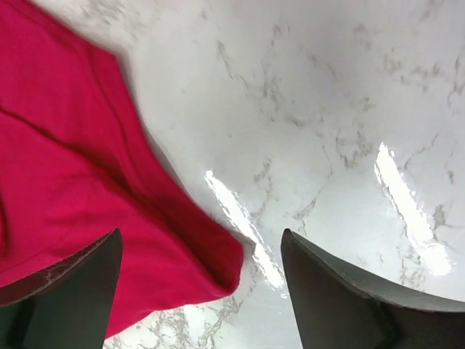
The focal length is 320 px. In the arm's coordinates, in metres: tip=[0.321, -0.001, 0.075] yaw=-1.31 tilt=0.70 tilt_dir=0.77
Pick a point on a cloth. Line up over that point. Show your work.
Cloth: at (54, 166)
Going straight down, the gripper lands at: (235, 205)
Error right in the picture ≈ -0.140 m
Error up in the picture ≈ 0.018 m
Picture right, in the arm's axes = (cos(yaw), sin(yaw)) = (cos(-1.31), sin(-1.31)) = (0.258, -0.966)
Picture up, in the arm's axes = (-sin(yaw), cos(yaw)) = (0.966, 0.258)
Move = error right × picture right + error up × picture up = -0.140 × (0.258, -0.966) + 0.018 × (0.966, 0.258) = (-0.019, 0.140) m
New position = tip + move = (0.321, -0.001) + (-0.019, 0.140) = (0.302, 0.139) m
Length of the move = √((-0.019)² + 0.140²) = 0.141 m
Lined up to begin with (within 0.02 m)? 0.141 ≥ 0.02, so no
